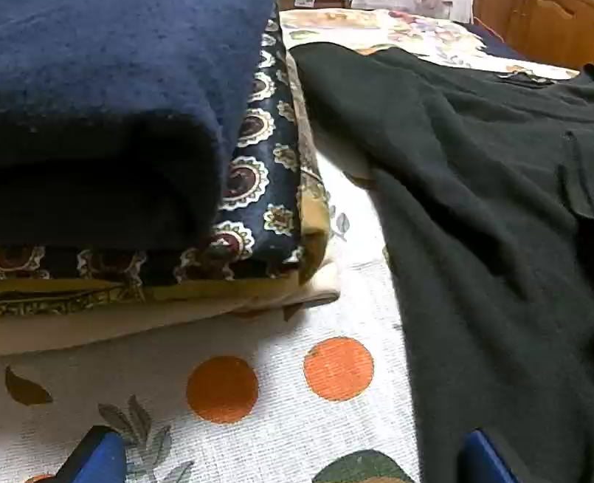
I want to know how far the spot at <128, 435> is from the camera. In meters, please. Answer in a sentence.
The spot at <128, 435> has a depth from the camera of 0.108 m.

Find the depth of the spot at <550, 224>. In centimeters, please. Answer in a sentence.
The distance between the lens and the spot at <550, 224> is 16.6 cm.

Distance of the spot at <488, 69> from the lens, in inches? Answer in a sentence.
Looking through the camera, the spot at <488, 69> is about 11.6 in away.

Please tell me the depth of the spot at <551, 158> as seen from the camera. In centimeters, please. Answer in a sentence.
The spot at <551, 158> sits 20.4 cm from the camera.

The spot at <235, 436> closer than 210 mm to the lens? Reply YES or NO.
YES.

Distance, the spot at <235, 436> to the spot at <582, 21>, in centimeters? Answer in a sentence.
The 3D distance between the spot at <235, 436> and the spot at <582, 21> comes to 185.0 cm.

